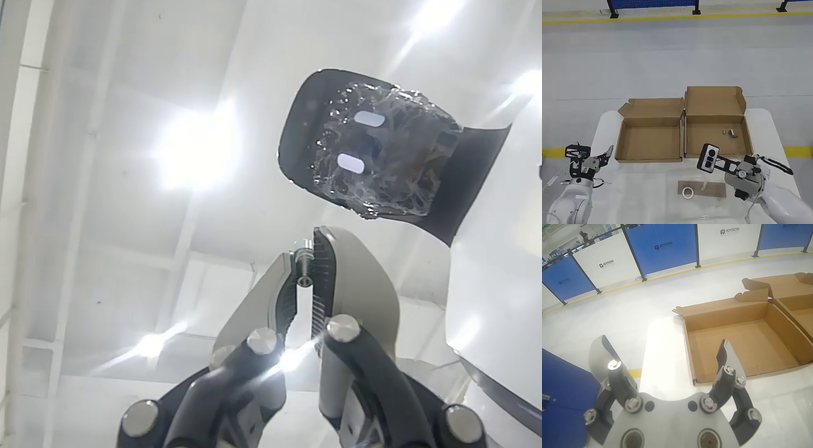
1. How far away does pixel (326, 167) sit from the point where this was shot in cm? Round it. Say it as you would aloud.
Thirty-nine centimetres.
2. How far back from the lens is pixel (83, 395) in cm? Round it. Say it as you would aloud.
Five hundred twenty-nine centimetres.
3. Give me the depth of pixel (186, 25). Report lengths in cm. Round it. Say it as you would aloud.
Three hundred sixty-six centimetres.
4. At what distance from the camera does pixel (74, 78) appear in cm? Round it. Say it as you would aloud.
Three hundred ninety centimetres.
5. Estimate the distance that separates pixel (423, 289) and pixel (186, 25). Report lengths in cm. Round it. Say it as you would aloud.
Four hundred sixty-six centimetres.
